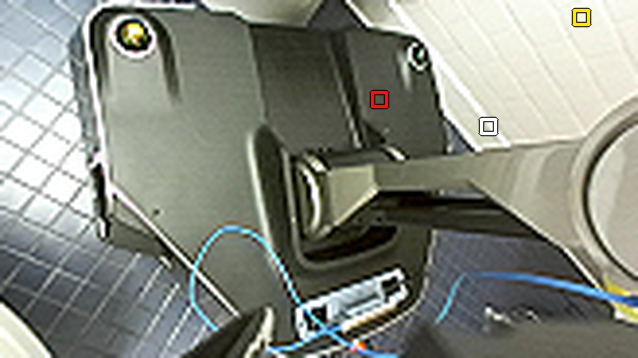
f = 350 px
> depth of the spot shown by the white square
123.4 cm
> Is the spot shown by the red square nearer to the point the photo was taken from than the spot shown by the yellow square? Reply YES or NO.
YES
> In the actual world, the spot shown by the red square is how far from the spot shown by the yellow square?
52.5 cm
